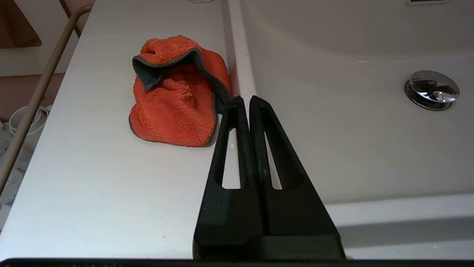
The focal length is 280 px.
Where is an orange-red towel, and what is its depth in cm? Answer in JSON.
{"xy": [183, 84], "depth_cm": 28.8}
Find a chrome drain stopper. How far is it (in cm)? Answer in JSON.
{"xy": [432, 89], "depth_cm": 40.2}
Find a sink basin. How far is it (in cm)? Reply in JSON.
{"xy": [337, 30], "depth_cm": 42.9}
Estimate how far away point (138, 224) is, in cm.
24.2
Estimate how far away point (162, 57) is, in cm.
27.4
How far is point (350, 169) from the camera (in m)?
0.33
